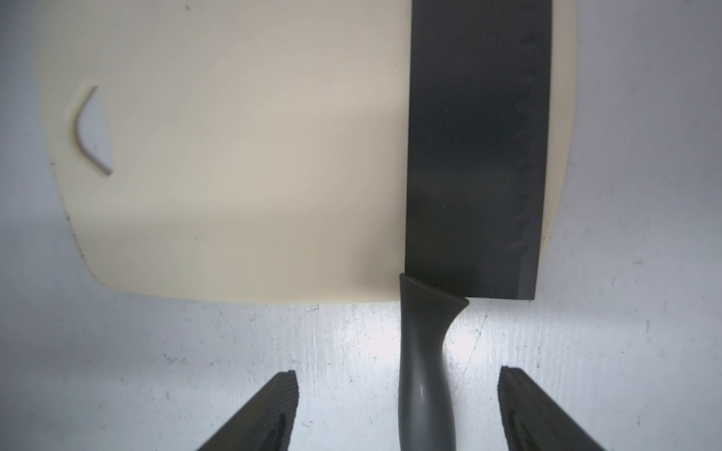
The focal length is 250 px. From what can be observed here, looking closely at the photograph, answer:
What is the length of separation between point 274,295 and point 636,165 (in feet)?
0.63

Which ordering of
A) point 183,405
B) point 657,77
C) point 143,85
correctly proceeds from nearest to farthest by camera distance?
point 657,77
point 143,85
point 183,405

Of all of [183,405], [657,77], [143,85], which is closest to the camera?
[657,77]

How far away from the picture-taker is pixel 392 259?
0.14 meters

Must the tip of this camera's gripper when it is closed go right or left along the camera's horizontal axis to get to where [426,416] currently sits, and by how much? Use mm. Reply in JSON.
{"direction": "right", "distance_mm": 28}

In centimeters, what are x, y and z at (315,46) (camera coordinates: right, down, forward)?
(-2.5, -8.7, 12.9)

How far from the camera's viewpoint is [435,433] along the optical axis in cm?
13.3

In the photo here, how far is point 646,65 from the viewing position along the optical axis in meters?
0.11

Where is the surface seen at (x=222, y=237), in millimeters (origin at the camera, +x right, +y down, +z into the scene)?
(-84, 5, 150)

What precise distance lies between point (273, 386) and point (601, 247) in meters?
0.15

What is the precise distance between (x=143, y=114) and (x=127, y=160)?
28mm

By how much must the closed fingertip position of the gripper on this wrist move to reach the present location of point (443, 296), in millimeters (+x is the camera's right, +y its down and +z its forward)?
(34, -20, 30)

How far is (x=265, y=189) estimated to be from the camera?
142 millimetres

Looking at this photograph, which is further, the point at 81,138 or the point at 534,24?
the point at 81,138

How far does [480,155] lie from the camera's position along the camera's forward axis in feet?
0.40

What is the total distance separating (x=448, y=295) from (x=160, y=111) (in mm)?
187

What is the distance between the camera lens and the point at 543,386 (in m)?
0.13

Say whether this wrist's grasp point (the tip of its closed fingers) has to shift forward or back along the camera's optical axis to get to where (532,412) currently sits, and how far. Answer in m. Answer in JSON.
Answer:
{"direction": "back", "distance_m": 0.023}

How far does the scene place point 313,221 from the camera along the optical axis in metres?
0.14

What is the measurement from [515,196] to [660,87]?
73 millimetres

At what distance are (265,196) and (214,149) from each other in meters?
0.04

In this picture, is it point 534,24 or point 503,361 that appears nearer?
point 534,24

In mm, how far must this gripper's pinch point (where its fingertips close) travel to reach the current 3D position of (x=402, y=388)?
53

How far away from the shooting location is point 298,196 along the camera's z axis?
0.459 ft

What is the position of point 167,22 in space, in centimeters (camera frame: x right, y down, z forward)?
(-10.9, -10.7, 13.9)

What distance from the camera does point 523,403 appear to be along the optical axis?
0.08 m

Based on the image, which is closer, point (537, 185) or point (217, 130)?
point (537, 185)
